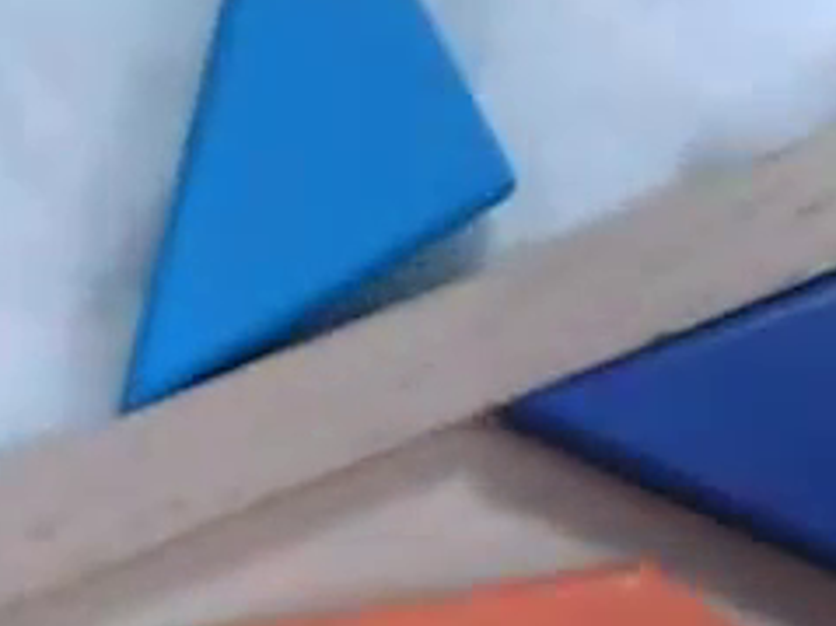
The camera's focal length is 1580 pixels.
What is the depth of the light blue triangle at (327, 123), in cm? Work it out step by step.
Physical span ≈ 2.4 cm
Opposite edges: (197, 89), (511, 172)
Span in the image = √((511 − 197)² + (172 − 89)²) = 325 px
Depth = focal length × physical span ÷ span in the image = 1580 × 2.4 ÷ 325 = 11.7 cm
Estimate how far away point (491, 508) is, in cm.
12.2
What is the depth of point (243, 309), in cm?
11.5
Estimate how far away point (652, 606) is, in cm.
11.9
